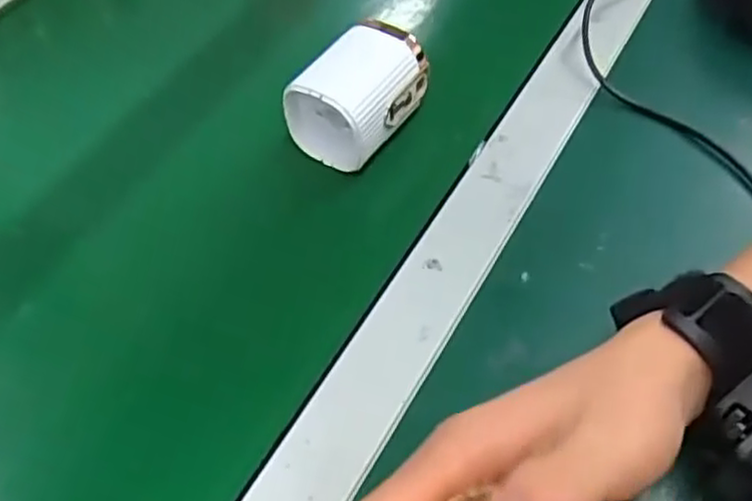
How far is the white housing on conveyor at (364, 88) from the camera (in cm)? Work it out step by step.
Endpoints: (411, 34), (302, 151)
Real size ≈ 9.4 cm
Size in the image = √((411 − 302)² + (151 − 34)²) = 160 px
Focal length ≈ 720 px
Depth = focal length × real size ÷ size in the image = 720 × 9.4 ÷ 160 = 42.3 cm
